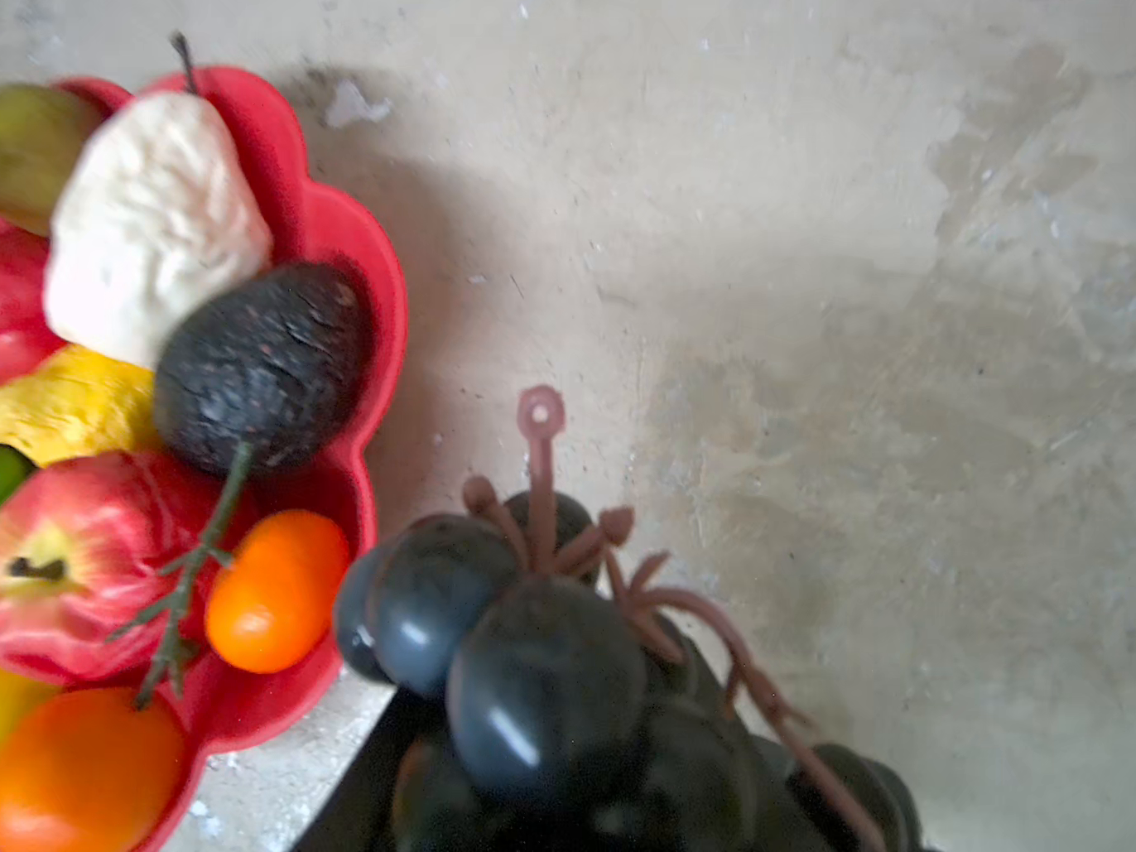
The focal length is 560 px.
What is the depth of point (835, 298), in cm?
19.1
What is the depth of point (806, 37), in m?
0.211
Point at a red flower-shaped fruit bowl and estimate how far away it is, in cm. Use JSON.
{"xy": [238, 709], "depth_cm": 16.7}
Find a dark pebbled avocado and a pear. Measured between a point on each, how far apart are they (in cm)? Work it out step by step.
Dark pebbled avocado: at (266, 360), depth ≈ 17.1 cm
Pear: at (6, 163), depth ≈ 19.0 cm
Offset in the image plane ≈ 11.7 cm
Depth offset = 19.0 - 17.1 = 1.9 cm
Total distance = sqrt(offset in the image plane^2 + depth offset^2) = sqrt(11.7^2 + 1.9^2) = 11.9 cm
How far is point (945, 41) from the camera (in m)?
0.199
